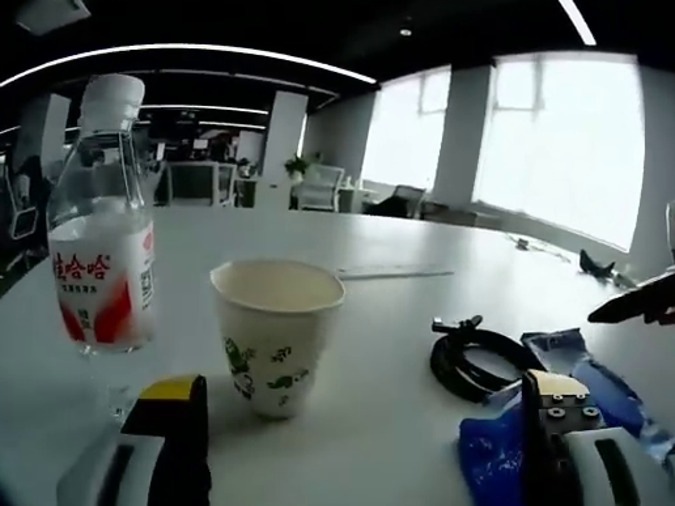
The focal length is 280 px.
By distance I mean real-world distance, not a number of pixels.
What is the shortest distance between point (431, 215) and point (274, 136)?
3.757m

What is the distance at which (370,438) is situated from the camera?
13.5 centimetres

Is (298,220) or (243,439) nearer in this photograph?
(243,439)

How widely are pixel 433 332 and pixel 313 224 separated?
20.44 inches

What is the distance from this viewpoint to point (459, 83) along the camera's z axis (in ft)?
8.677

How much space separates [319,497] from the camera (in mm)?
94

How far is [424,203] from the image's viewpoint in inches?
111.02

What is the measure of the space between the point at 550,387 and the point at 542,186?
8.524 feet

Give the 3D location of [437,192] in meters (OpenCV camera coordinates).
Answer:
(1.178, -0.721, 3.088)

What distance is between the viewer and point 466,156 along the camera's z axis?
2.683 meters

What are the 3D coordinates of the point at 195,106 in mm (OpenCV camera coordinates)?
(-3035, -3083, 4696)

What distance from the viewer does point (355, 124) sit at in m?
4.650

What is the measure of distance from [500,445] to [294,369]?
128 millimetres

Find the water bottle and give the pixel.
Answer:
[102, 259]

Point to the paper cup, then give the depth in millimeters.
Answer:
[276,335], 117 millimeters

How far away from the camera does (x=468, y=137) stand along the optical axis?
2.622m

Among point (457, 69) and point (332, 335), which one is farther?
point (457, 69)

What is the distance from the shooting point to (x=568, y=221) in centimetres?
169.6

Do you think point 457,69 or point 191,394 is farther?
point 457,69

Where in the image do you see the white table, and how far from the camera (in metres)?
(342, 462), 0.117 metres
